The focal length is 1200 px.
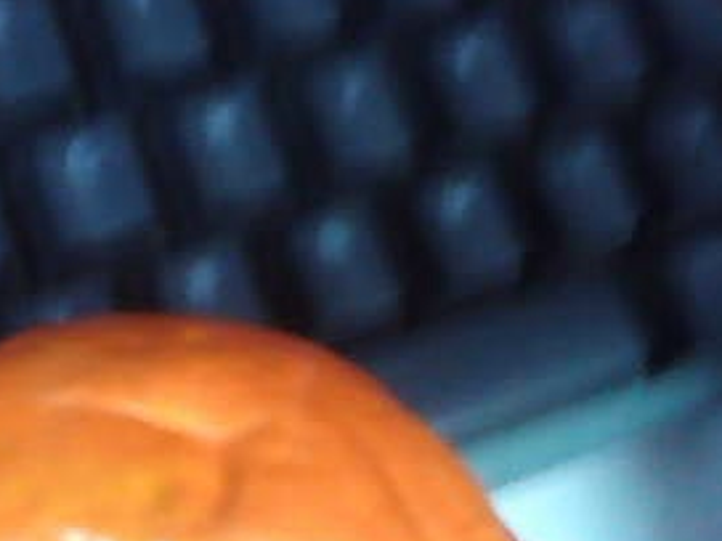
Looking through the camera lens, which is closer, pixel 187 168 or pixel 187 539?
pixel 187 539

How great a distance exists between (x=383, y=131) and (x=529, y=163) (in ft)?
0.075

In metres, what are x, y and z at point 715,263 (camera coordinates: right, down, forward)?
(0.052, -0.001, 0.183)

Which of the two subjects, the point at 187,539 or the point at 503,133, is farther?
the point at 503,133

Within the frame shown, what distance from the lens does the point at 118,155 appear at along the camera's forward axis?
153mm

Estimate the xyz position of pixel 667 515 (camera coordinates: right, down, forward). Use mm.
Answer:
(49, 40, 198)

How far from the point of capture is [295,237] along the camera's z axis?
0.161m

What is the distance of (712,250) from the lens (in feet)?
0.603

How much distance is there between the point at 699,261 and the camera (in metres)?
0.182

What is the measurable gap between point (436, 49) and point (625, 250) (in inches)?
1.58

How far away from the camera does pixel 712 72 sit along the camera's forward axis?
0.625ft

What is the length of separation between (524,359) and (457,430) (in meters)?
0.014

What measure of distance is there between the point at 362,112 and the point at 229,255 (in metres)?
0.028

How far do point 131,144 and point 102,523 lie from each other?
0.087 m

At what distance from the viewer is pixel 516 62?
17.8 centimetres

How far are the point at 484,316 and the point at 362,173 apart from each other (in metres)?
0.026

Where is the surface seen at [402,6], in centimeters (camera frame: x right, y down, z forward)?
(0.6, -3.7, 17.3)

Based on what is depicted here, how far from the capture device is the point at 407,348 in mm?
164

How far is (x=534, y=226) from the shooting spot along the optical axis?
17.5 cm

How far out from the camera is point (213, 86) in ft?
0.528
